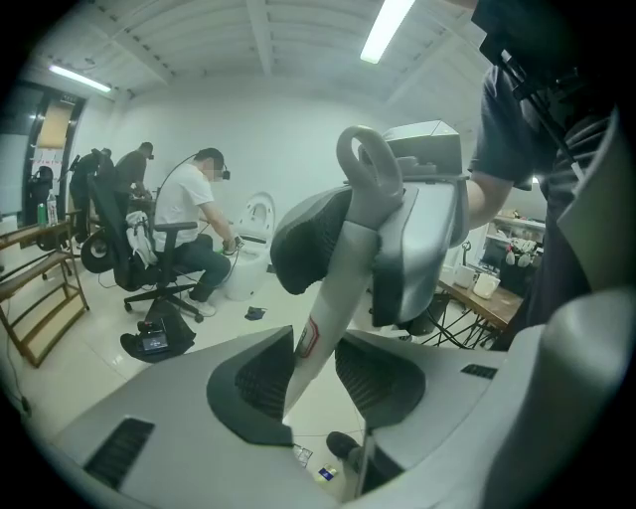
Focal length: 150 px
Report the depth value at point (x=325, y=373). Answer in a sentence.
The range from the camera to point (x=325, y=373) is 0.84m.
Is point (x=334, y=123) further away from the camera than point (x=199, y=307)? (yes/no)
yes
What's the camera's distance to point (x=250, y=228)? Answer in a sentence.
From the viewpoint of this photo, point (x=250, y=228) is 1.52m away.
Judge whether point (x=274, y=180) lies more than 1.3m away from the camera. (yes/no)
yes
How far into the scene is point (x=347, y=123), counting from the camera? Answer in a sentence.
Measured from the camera, point (x=347, y=123) is 1.59m away.
